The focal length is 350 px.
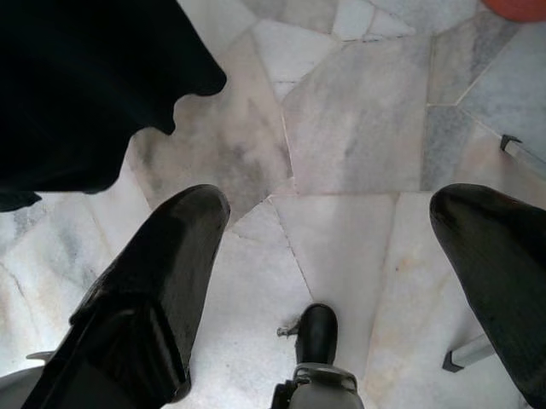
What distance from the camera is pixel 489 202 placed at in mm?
79

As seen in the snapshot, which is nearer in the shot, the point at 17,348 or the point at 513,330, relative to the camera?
the point at 513,330

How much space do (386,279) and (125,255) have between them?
0.614 meters

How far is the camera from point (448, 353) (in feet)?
1.935

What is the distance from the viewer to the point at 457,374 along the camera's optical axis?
58.4cm

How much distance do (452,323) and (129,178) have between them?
0.669m

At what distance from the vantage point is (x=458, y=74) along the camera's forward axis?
0.657 metres

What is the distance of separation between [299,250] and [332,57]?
0.389m

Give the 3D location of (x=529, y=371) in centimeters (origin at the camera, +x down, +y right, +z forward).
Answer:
(3.4, 5.0, 6.7)

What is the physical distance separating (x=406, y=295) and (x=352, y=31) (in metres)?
0.523

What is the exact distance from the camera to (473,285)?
85 millimetres

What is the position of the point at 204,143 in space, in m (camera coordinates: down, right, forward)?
(-0.115, -0.140, 0.697)

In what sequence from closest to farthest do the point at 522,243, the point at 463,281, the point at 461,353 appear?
1. the point at 522,243
2. the point at 463,281
3. the point at 461,353

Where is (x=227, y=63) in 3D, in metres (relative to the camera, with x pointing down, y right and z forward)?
(-0.285, -0.096, 0.716)

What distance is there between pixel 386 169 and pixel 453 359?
0.349 meters

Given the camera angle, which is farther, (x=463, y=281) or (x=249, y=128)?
(x=249, y=128)

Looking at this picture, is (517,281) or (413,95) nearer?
(517,281)

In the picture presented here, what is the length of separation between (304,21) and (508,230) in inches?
29.17

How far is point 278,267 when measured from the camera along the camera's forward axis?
0.643 m

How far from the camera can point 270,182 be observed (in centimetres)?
66.9

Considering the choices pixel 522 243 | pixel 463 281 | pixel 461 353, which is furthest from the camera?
pixel 461 353

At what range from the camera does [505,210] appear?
7.4 centimetres

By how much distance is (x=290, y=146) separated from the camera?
67.4 cm
